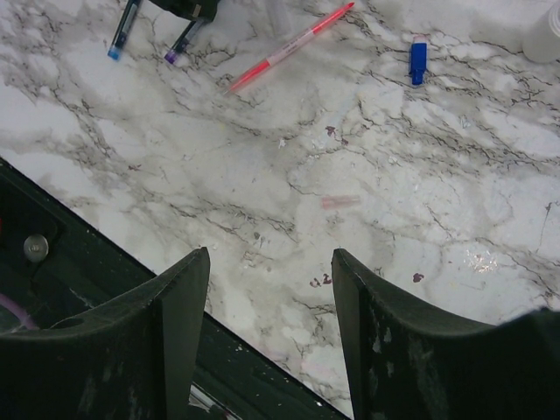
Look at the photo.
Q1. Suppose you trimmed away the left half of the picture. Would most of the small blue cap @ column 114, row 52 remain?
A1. no

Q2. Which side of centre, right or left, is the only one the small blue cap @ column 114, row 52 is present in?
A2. left

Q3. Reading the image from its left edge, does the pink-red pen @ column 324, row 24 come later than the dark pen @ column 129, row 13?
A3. yes

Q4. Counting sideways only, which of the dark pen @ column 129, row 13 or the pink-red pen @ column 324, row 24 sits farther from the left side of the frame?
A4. the pink-red pen

